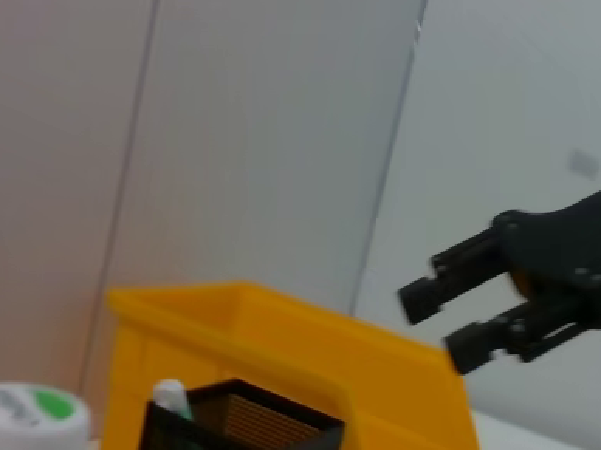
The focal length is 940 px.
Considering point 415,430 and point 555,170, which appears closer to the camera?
point 415,430

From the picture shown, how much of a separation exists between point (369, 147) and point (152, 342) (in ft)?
1.330

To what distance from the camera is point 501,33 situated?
2.979 feet

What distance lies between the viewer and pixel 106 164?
0.600m

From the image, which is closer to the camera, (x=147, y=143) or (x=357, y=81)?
(x=147, y=143)

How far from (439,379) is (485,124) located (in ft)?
1.257

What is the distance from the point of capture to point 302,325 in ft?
2.183

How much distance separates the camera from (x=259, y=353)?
528 millimetres

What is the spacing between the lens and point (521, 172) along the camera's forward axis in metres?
0.906

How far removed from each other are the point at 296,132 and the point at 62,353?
0.280m

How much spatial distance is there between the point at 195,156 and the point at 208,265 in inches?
3.67

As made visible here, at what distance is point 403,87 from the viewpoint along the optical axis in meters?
0.947

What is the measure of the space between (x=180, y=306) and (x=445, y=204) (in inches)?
15.19

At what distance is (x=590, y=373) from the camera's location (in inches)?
34.84

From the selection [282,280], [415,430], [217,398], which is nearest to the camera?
[217,398]

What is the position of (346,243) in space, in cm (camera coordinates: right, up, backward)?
(4.5, -1.8, -93.1)

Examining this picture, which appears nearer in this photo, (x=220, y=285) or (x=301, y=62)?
(x=220, y=285)

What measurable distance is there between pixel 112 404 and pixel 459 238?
0.445 m

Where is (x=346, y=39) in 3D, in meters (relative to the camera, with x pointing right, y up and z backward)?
(0.040, 0.161, -0.822)

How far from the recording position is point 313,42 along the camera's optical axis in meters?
0.777

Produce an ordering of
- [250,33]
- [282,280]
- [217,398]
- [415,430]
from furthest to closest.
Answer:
[282,280], [250,33], [415,430], [217,398]

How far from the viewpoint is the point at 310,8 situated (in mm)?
759

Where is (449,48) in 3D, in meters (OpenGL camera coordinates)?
(0.148, 0.175, -0.929)
